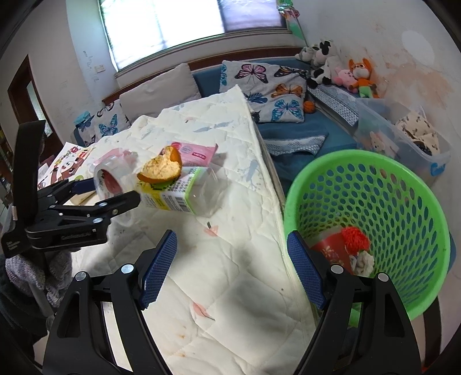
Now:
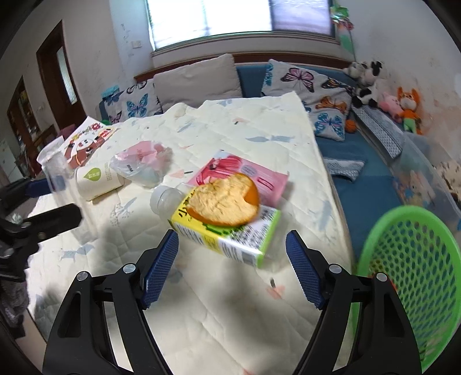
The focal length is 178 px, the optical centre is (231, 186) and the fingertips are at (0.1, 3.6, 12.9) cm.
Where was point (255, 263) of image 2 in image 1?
[187, 205]
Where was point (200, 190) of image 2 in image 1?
[147, 165]
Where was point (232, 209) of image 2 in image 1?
[168, 172]
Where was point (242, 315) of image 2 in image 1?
[185, 252]
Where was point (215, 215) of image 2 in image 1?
[156, 177]
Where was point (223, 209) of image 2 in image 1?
[162, 174]
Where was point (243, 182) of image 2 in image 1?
[170, 151]
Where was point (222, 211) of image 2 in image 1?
[162, 175]
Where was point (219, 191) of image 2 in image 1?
[160, 164]
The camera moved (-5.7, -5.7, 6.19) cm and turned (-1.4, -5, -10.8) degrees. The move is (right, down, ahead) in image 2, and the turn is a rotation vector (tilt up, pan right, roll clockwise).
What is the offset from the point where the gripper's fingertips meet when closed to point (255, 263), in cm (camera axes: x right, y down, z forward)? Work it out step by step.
Same point in image 1: (187, 205)
Lens distortion: small
With the camera's turn undone = (187, 205) rotated by (1.4, 5, 10.8) degrees = (201, 193)
Shift in y = 193 - 263 = -70 px
Pixels from centre = 193 - 186 = 7 px
Depth = (focal length × move down - pixels from centre × move ahead) / shift = (178 × (-5.7) - 7 × 6.19) / (-70) = (-1014.6 - 43.33) / (-70) = -1057.93 / (-70) = 15.1 cm
Right of the camera ≈ 2.1 cm
Down from the camera ≈ 7.0 cm
Offset = (right, down, depth) - fingertips = (2.1, 7.0, 15.1) - (0.1, 3.6, 12.9) = (2.0, 3.4, 2.2) cm
Would the fingertips close on that exact spot? no
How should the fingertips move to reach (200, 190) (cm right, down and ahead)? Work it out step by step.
Same point in image 1: (147, 165)
Lens distortion: too large to triangulate
Depth ≈ 16.6 cm
Right of the camera ≈ -3.0 cm
Down from the camera ≈ 0.5 cm
Offset = (right, down, depth) - fingertips = (-3.0, 0.5, 16.6) - (0.1, 3.6, 12.9) = (-3.1, -3.1, 3.7) cm
Would the fingertips close on that exact spot? no
